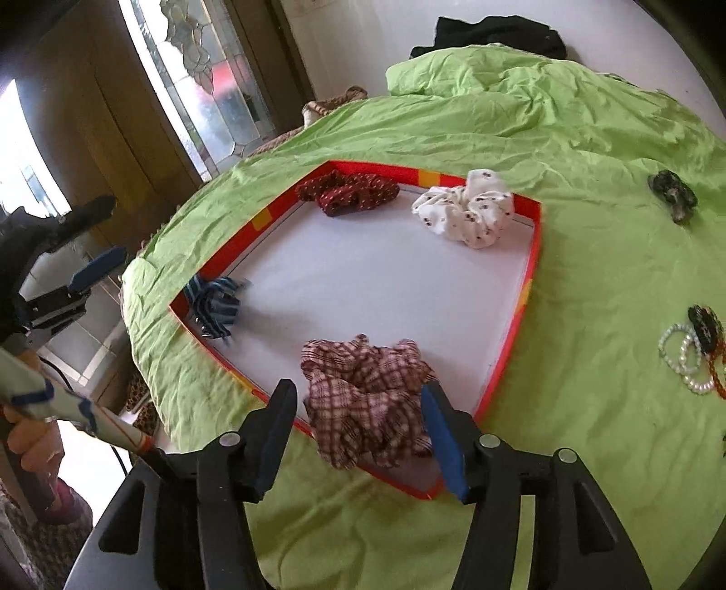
[INFO] true distance the surface at (263, 509) to the surface at (165, 276): 321 mm
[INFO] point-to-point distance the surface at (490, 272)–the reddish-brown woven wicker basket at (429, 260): not in view
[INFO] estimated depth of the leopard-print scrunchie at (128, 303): not found
[INFO] red-rimmed tray pixel: (484, 302)
